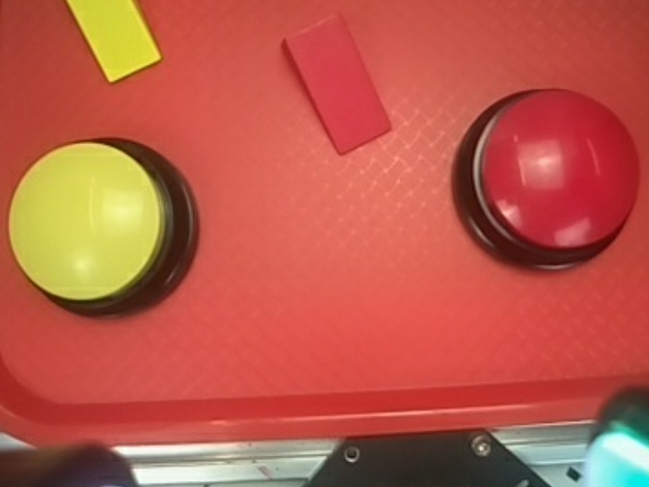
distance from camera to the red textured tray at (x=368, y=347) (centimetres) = 30
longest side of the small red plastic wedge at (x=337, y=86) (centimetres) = 6
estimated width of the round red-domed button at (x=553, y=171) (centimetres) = 8
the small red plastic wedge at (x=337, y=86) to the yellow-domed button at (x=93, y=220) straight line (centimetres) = 13
